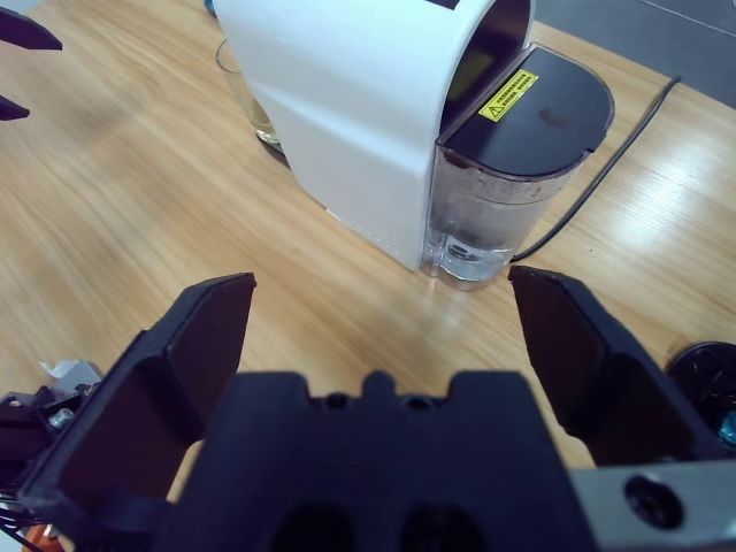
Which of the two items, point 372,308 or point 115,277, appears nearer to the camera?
point 372,308

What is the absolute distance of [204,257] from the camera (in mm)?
369

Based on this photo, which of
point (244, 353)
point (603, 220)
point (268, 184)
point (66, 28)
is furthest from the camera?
point (66, 28)

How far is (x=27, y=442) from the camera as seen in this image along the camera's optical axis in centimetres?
24.6

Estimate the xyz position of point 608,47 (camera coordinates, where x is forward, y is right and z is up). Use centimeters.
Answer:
(152.3, 105.4, 111.8)

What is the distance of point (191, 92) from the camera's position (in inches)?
18.42

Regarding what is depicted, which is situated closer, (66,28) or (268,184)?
(268,184)

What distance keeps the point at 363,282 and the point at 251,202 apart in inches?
6.58

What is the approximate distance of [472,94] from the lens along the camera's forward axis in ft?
0.66

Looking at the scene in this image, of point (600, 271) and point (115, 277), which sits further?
point (115, 277)

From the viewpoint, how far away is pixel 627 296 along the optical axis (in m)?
0.32

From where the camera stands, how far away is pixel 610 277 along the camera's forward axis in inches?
13.02

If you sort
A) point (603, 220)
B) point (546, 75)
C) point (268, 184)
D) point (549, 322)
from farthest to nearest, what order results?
1. point (268, 184)
2. point (603, 220)
3. point (546, 75)
4. point (549, 322)

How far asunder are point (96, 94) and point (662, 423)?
0.70 metres

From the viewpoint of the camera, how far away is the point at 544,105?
19.5cm

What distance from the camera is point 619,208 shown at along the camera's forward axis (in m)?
0.36

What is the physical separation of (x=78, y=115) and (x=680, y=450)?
0.69 meters

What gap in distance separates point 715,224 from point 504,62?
31.0 centimetres

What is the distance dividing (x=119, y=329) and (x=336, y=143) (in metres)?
0.29

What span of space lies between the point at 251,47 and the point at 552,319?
0.877ft

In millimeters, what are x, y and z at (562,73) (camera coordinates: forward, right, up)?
(203, 111, 132)

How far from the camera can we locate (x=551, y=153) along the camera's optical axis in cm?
18.2

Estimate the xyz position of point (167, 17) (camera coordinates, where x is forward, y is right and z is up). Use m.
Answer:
(0.541, -0.342, 0.447)
